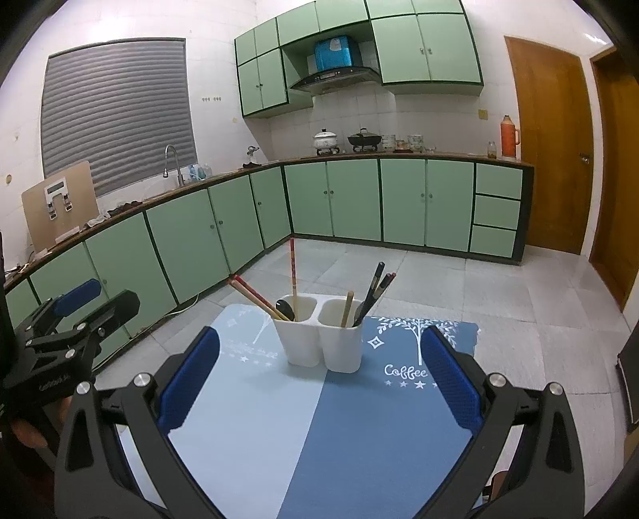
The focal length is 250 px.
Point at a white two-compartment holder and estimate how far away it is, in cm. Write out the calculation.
Position in the image: (316, 337)
Opposite edges: (276, 328), (361, 336)
Size in pixels = √((361 − 276)² + (336 − 328)²) = 85 px
Actual size ≈ 13.9 cm
Depth = focal length × actual size ÷ size in pixels = 250 × 13.9 ÷ 85 = 40.9 cm
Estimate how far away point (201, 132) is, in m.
1.901
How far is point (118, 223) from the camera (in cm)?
104.4
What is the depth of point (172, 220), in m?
1.355
